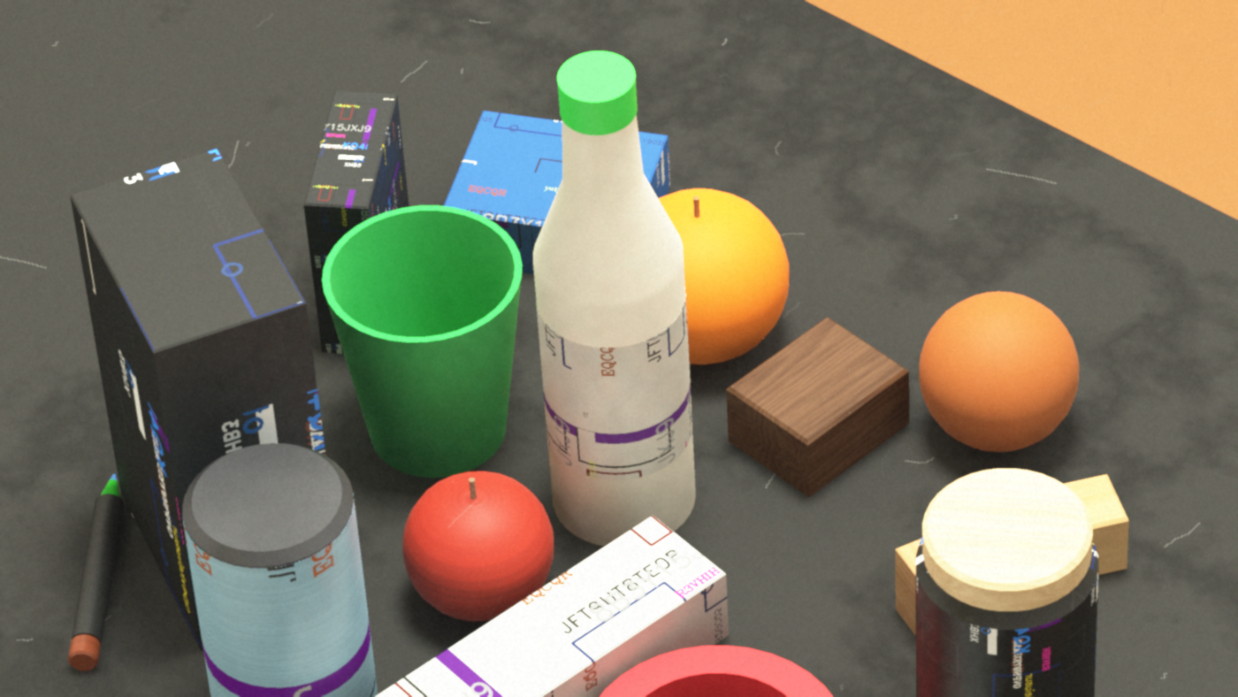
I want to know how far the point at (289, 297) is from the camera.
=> Close to 1.84 metres.
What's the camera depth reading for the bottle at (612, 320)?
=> That's 1.88 metres.
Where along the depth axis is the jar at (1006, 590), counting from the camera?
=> That's 1.73 metres.
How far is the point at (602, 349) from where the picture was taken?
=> Depth: 1.89 metres.
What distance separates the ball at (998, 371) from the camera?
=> Roughly 1.95 metres from the viewpoint.
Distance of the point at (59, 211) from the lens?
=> 2.13 metres, roughly.
